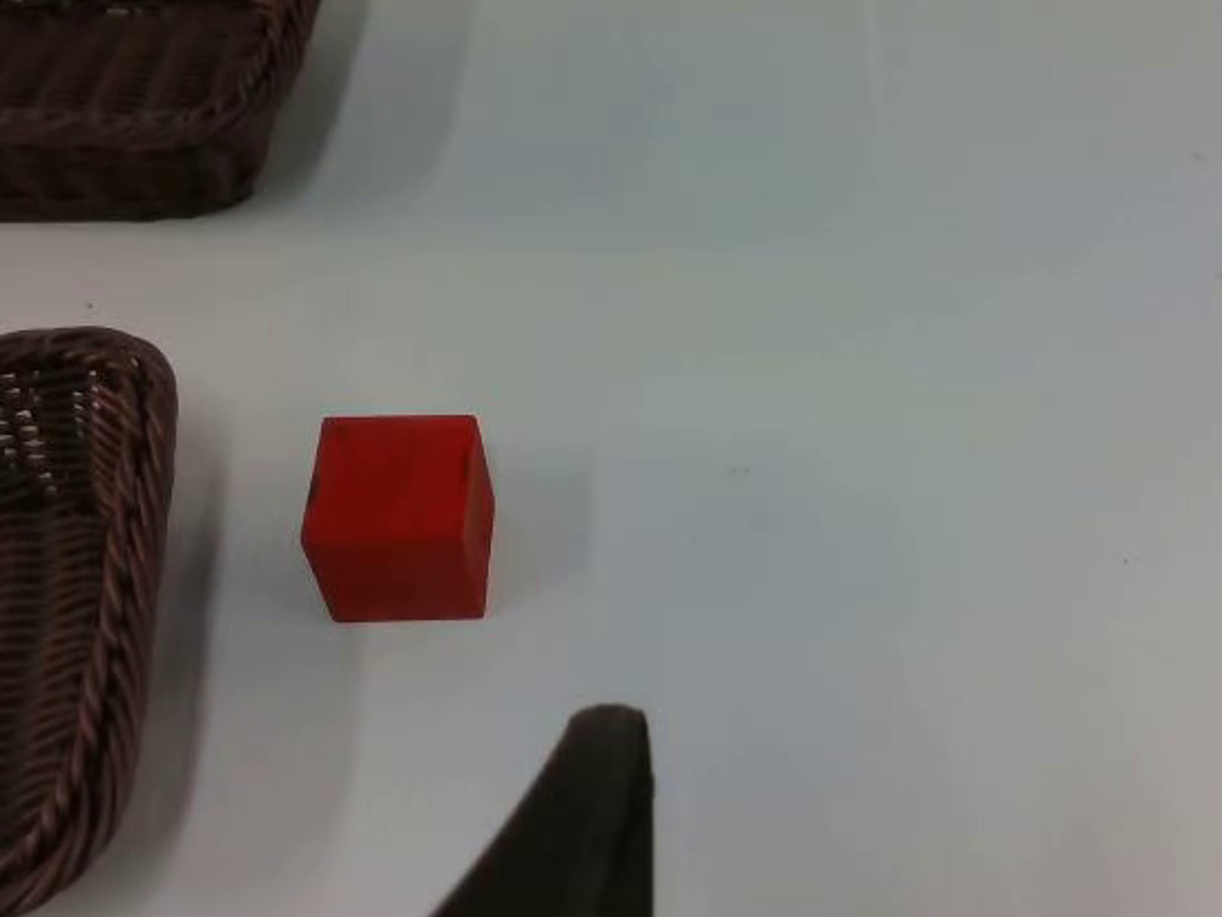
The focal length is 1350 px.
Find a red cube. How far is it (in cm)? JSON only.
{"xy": [398, 514], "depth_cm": 40.8}
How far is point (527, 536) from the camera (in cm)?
46.6
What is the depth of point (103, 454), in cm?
44.8
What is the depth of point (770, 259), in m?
0.554
